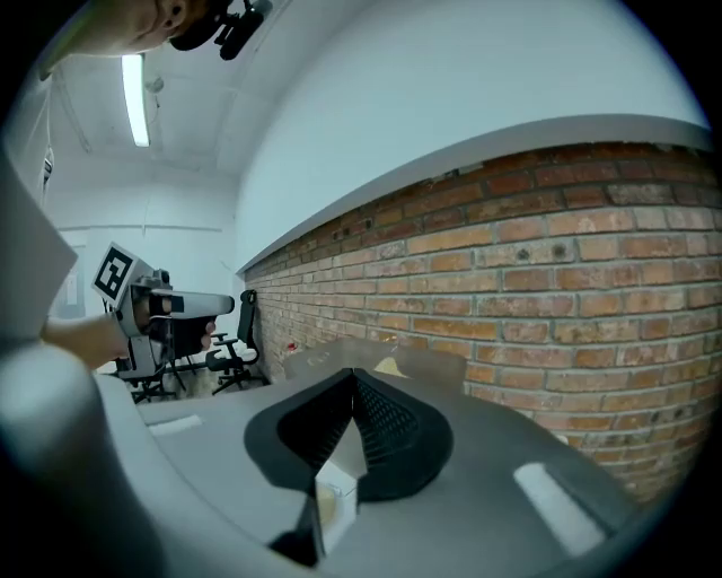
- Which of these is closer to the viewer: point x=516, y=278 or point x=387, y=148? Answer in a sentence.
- Point x=516, y=278 sits closer.
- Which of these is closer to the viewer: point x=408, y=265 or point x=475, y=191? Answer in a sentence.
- Point x=475, y=191 sits closer.
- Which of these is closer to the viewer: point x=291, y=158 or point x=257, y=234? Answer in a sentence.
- Point x=291, y=158 sits closer.
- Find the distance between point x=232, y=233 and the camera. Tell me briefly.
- Close to 222.7 cm.
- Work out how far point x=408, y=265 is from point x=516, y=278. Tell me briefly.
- Around 28.5 cm.
